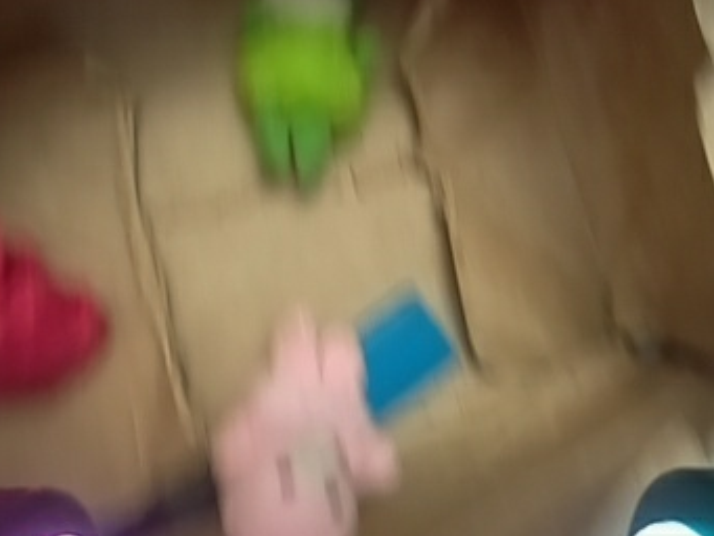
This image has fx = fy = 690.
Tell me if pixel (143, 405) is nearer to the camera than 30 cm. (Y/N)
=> Y.
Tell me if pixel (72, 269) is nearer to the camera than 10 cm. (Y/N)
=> N.
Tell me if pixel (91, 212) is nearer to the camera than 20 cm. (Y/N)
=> N.
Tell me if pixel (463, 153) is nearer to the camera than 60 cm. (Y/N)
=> Y.
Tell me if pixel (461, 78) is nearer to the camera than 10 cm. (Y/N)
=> N.
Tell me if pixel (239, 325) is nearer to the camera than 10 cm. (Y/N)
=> N.
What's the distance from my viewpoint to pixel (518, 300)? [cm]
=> 25.5 cm.
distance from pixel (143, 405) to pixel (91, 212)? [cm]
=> 6.9 cm.
